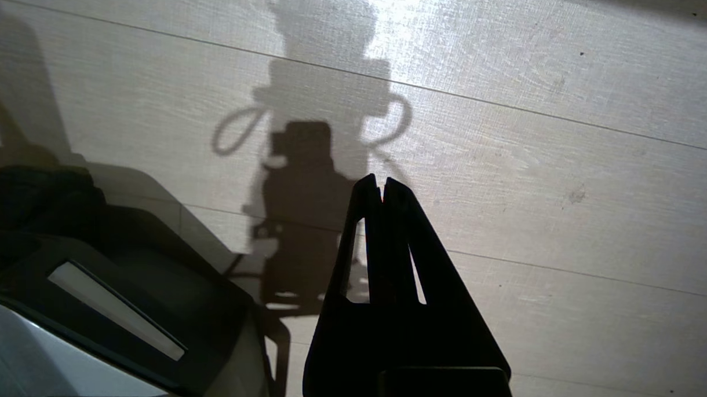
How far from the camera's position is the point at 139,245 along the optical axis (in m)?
0.467

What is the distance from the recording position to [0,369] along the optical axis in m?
0.247

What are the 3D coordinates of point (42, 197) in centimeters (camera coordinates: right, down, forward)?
(-30.6, -0.1, 36.4)

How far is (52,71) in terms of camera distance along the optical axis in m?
0.405

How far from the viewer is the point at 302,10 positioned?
0.387 meters

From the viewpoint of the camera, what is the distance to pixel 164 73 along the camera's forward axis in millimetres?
409

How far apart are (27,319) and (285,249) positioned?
0.288m

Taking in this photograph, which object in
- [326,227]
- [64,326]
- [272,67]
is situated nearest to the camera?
[64,326]

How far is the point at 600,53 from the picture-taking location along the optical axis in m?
0.406

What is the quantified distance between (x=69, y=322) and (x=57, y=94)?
0.297 m

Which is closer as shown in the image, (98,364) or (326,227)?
(98,364)

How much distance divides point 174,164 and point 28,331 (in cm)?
24.8

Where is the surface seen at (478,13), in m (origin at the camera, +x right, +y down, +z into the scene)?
(0.131, -0.193, 0.390)

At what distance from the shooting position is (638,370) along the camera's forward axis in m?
0.585

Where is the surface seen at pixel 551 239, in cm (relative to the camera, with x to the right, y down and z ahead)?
(26.3, 5.5, 49.5)

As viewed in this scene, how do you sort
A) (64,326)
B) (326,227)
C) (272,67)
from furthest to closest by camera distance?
(326,227) → (272,67) → (64,326)

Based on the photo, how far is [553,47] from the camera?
0.403 meters

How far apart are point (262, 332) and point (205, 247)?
155 mm

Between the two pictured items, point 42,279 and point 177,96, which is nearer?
point 42,279

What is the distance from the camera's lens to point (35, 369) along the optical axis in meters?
0.247

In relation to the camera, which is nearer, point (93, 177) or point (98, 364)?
point (98, 364)

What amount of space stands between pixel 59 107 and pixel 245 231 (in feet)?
0.821

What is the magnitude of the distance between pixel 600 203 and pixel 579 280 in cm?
11.8
